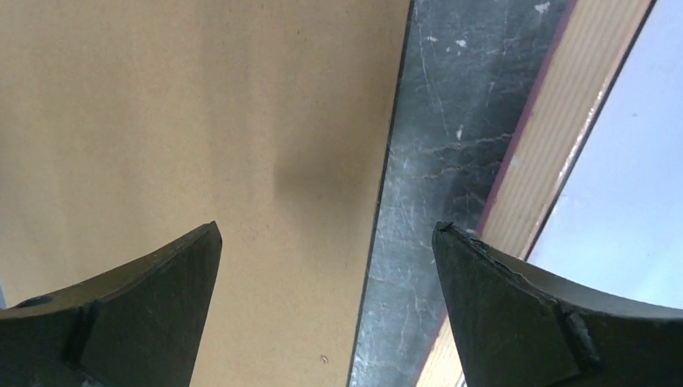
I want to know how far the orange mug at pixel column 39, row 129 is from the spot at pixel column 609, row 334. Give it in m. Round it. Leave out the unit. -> Not in the image
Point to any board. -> column 179, row 109
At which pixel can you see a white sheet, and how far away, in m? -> column 644, row 170, 0.13 m
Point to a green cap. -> No green cap in view
